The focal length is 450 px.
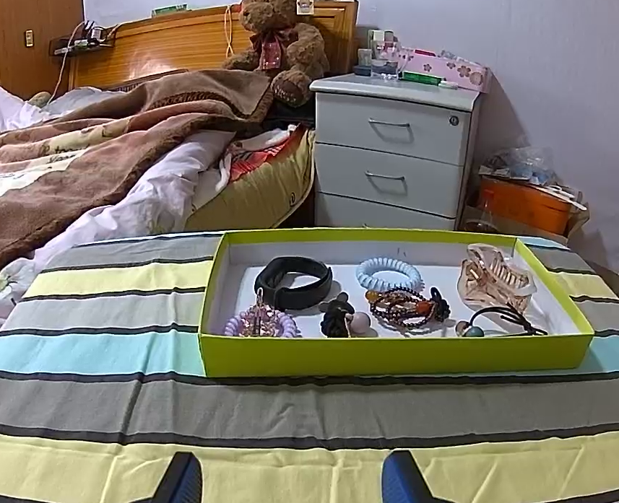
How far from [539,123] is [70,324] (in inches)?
57.34

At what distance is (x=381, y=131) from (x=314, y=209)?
30.8 centimetres

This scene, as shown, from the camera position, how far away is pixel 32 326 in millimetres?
319

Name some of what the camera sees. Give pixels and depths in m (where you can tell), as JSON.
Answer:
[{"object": "purple coil tie", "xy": [262, 324]}, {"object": "black band", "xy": [295, 282]}, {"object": "beaded bracelet", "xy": [405, 307]}, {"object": "orange box", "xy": [524, 205], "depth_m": 1.212}, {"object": "white nightstand", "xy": [394, 154], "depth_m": 1.093}, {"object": "striped cloth", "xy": [282, 429], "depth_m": 0.239}]

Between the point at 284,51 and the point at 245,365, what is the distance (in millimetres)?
1136

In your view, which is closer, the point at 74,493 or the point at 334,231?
the point at 74,493

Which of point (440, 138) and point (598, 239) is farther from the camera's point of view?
point (598, 239)

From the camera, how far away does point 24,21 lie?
1627 millimetres

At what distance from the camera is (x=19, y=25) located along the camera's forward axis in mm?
1611

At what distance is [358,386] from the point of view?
0.27 metres

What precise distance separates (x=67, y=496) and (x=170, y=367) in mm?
112

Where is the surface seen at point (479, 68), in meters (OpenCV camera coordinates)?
(0.499, -0.570, 1.188)

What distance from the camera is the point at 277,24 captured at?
121.7 centimetres

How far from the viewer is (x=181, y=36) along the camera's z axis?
165.7 cm

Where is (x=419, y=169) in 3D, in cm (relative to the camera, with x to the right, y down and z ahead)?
(27.3, -21.2, 108.5)

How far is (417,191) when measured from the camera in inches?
43.80

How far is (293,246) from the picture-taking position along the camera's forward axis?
0.40 meters

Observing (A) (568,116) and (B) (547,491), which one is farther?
(A) (568,116)
